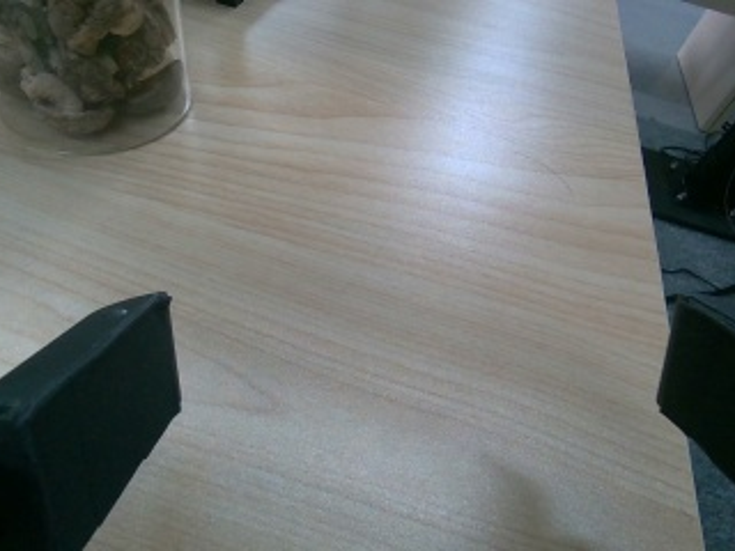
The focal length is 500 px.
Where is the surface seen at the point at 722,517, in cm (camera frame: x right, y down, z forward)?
(60.4, 41.3, 83.3)

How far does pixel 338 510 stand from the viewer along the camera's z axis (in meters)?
0.106

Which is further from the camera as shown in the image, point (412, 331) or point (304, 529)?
point (412, 331)

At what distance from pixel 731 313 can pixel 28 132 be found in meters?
0.187

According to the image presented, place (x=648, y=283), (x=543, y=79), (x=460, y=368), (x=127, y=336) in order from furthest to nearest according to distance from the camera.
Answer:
(x=543, y=79), (x=648, y=283), (x=460, y=368), (x=127, y=336)

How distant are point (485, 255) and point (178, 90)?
11.6 centimetres

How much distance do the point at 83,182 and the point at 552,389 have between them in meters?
0.149

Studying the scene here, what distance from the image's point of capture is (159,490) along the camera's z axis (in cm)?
10.4

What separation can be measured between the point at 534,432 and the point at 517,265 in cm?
5.5

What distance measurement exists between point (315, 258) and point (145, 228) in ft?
0.163

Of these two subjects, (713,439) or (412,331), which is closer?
(713,439)

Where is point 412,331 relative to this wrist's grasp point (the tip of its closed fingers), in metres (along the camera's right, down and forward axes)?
(0.002, 0.009, 0.024)

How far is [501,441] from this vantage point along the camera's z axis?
0.396 ft

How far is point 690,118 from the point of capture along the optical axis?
1694 millimetres

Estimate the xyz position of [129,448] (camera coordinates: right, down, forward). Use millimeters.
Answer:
(-34, 25, 73)

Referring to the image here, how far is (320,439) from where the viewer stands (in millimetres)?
115

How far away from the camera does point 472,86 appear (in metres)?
0.222

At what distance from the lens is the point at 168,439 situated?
110mm

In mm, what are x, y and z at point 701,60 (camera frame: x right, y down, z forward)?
(1209, -777, 1769)

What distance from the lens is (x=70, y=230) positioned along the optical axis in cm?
14.1

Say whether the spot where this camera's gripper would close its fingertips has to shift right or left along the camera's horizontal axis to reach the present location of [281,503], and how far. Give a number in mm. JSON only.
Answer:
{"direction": "left", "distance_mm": 29}

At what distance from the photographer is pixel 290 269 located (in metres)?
0.143

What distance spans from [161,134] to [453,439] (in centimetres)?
13.5

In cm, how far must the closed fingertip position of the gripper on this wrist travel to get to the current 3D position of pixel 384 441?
3.4

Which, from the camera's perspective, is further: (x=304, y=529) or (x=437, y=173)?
(x=437, y=173)

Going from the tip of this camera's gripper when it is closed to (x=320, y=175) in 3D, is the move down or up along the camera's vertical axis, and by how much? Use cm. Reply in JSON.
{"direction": "up", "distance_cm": 4.0}

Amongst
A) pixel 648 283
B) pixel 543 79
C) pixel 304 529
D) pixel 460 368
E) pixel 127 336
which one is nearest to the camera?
pixel 127 336
